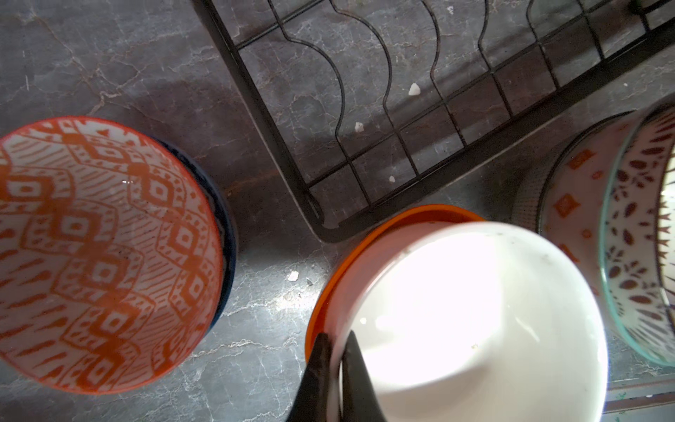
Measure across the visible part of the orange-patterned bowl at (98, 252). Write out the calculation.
Actual size: about 11.3 cm
Edge pixels: (118, 123), (118, 392)
Apparent size = 392 - 123 = 269 px
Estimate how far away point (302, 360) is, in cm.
18.5
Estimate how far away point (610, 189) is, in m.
0.096
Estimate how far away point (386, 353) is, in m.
0.124
